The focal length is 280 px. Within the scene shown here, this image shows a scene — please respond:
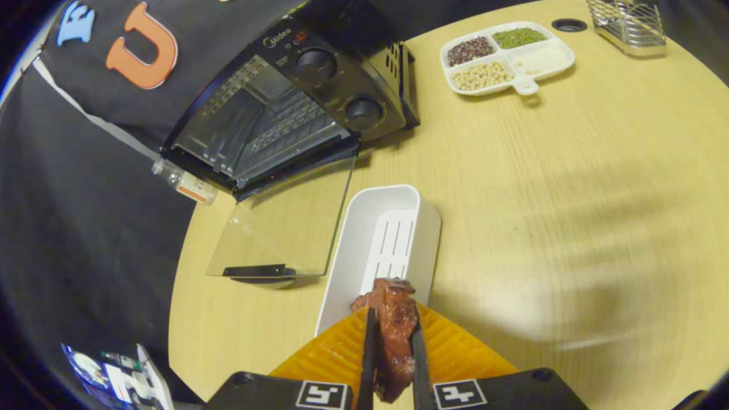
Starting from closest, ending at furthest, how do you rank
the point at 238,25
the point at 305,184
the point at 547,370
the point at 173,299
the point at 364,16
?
the point at 547,370, the point at 364,16, the point at 305,184, the point at 238,25, the point at 173,299

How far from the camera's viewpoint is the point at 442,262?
20.2 centimetres

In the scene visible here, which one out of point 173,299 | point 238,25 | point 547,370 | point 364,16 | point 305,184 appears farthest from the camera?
point 173,299

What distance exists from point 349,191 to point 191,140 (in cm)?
28.5

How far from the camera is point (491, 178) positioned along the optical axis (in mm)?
213

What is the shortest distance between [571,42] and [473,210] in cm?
29.9

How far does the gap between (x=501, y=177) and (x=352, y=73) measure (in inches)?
6.48

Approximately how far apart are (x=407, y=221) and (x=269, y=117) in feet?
1.318

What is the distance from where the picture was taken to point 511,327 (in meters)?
0.144

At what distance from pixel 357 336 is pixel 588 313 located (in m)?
0.143

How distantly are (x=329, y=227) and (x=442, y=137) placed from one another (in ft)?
0.546

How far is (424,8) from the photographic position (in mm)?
419

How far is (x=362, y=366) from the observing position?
8.3cm

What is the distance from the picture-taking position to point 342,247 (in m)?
0.222

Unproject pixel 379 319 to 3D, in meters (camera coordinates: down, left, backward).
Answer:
(0.062, -0.006, -0.119)

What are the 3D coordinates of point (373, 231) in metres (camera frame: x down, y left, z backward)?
(0.027, -0.008, -0.247)

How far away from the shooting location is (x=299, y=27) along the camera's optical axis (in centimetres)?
17.0

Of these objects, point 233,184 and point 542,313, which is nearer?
point 542,313

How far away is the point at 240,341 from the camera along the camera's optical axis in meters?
0.317

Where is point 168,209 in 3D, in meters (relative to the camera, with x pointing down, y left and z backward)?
(0.022, 0.663, -0.747)

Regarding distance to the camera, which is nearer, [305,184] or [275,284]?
[275,284]

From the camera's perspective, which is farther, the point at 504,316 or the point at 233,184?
the point at 233,184

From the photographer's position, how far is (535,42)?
0.232 metres
